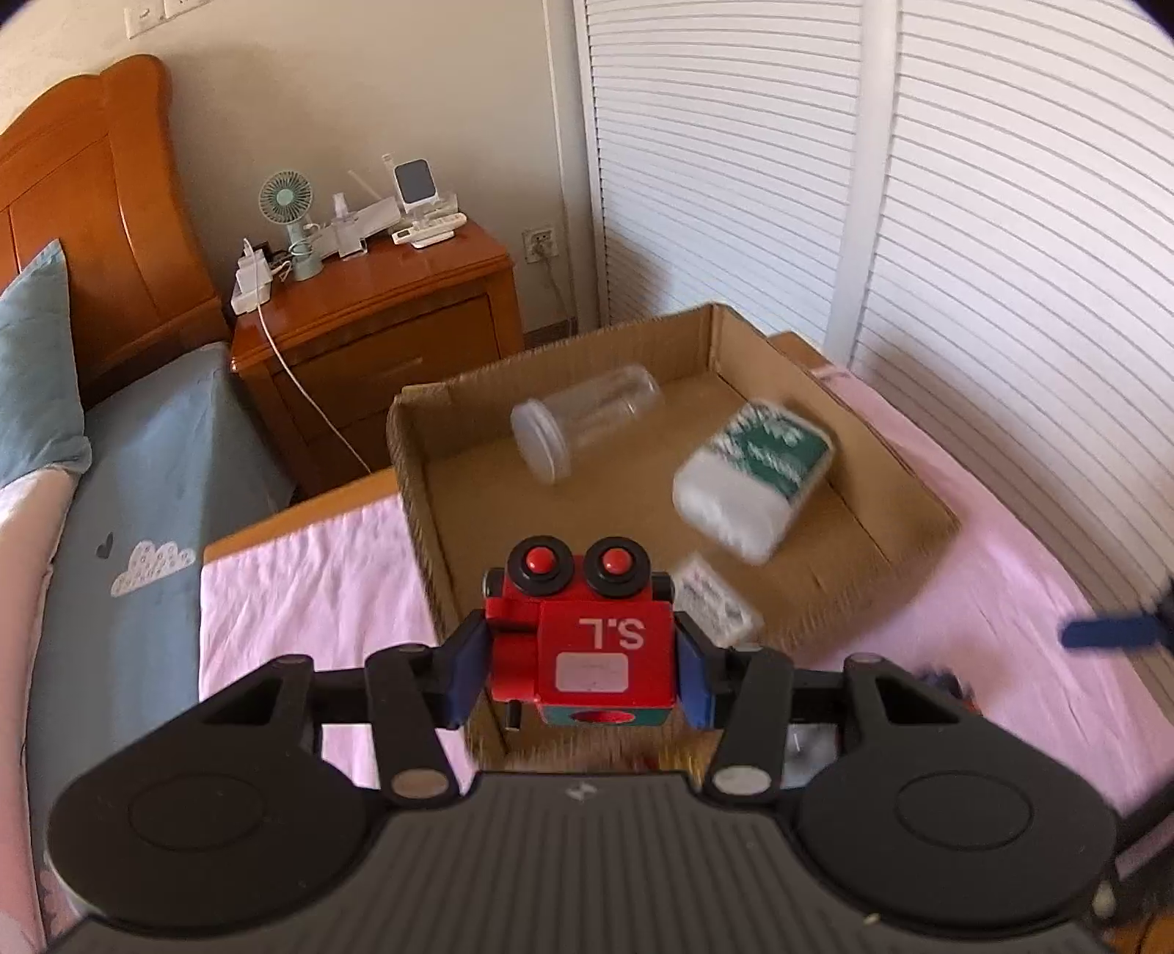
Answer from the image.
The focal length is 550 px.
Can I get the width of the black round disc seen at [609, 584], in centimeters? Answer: 1.8 centimeters.
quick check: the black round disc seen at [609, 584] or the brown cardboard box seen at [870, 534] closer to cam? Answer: The black round disc.
